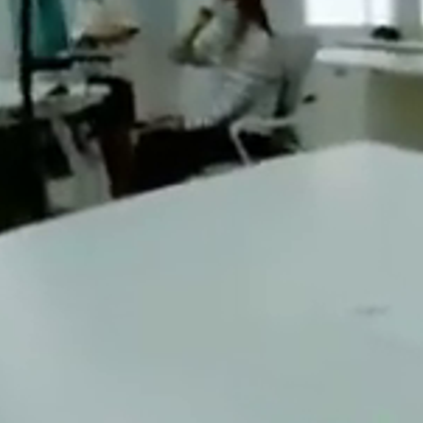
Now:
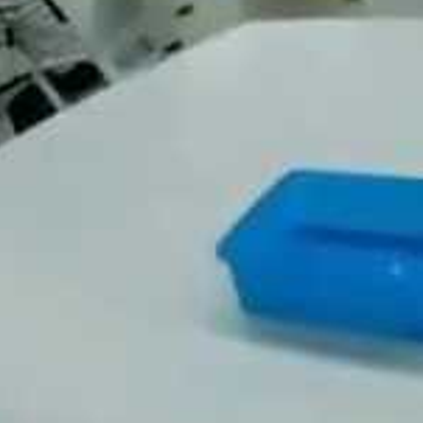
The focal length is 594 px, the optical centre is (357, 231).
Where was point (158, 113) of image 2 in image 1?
[210, 240]
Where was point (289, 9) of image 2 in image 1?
[411, 126]
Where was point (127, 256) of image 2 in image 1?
out of view
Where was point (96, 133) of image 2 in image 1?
[133, 245]
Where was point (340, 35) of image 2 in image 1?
out of view
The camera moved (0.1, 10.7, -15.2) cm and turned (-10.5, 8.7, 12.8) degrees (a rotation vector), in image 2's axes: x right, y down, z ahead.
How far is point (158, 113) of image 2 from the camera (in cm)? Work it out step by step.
Same point in image 1: (210, 240)
Lens distortion: too large to triangulate
Depth ≈ 79.8 cm
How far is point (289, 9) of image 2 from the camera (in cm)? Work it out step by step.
Same point in image 1: (411, 126)
Lens distortion: too large to triangulate
Depth ≈ 355.3 cm
